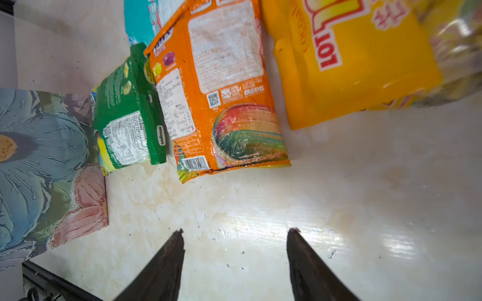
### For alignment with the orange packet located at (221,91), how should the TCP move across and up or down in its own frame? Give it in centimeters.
It's 0.8 cm left and 6.0 cm up in the gripper's frame.

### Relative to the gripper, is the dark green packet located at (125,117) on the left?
Yes.

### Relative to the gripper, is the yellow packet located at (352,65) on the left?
No.

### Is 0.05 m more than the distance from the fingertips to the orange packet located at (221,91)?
No.

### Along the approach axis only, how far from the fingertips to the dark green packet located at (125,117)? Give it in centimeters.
Around 13.8 cm forward.

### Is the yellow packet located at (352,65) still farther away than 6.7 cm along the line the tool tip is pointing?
No.

